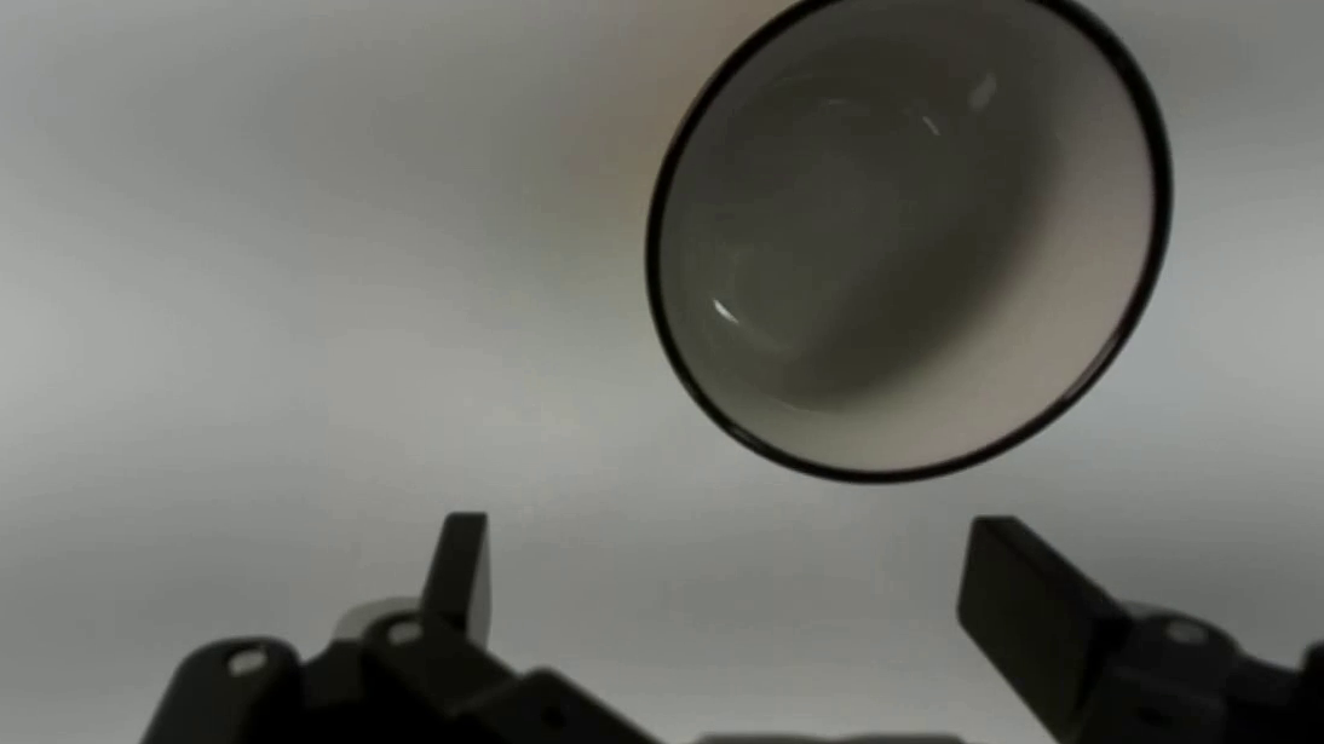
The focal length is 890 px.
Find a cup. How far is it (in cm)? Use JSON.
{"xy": [875, 242], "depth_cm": 24.1}
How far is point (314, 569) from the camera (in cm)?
29.3
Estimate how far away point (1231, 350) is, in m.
0.249
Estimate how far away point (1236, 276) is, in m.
0.243
